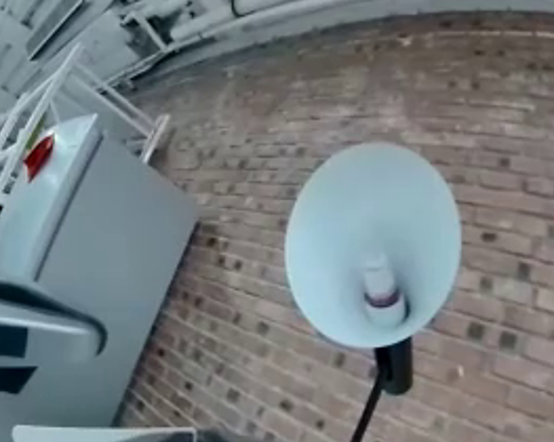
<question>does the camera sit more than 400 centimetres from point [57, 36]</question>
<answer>No.</answer>
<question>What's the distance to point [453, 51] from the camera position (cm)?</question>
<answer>110.4 centimetres.</answer>
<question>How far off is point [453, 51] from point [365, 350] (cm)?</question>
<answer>108.2 centimetres.</answer>
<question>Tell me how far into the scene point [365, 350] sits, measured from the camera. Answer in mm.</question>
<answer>807 millimetres.</answer>
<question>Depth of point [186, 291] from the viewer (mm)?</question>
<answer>1150 millimetres.</answer>
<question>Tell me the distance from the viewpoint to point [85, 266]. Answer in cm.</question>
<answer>81.2 centimetres.</answer>
